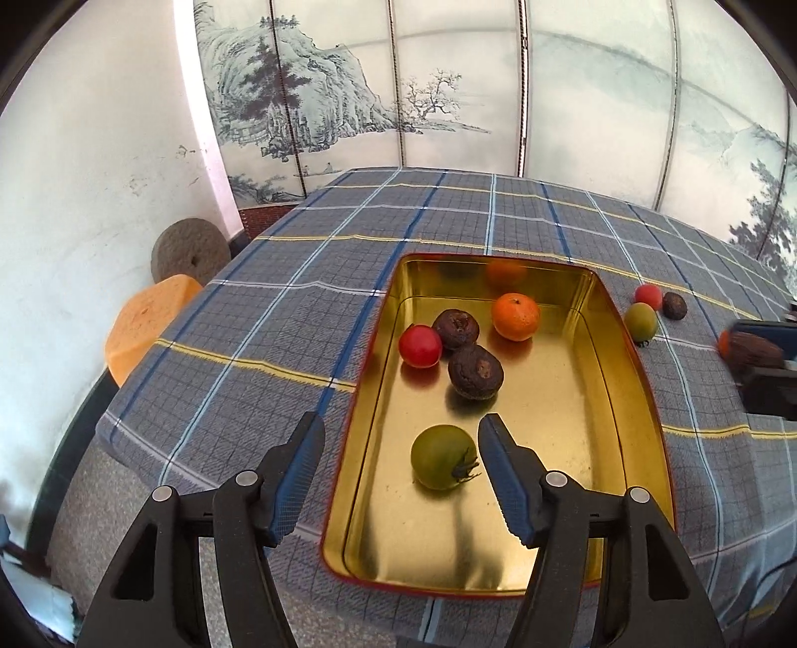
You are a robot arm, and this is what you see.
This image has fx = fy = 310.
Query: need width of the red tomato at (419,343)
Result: 3.1 centimetres
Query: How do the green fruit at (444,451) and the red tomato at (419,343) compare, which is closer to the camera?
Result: the green fruit
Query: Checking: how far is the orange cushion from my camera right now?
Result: 60.8 centimetres
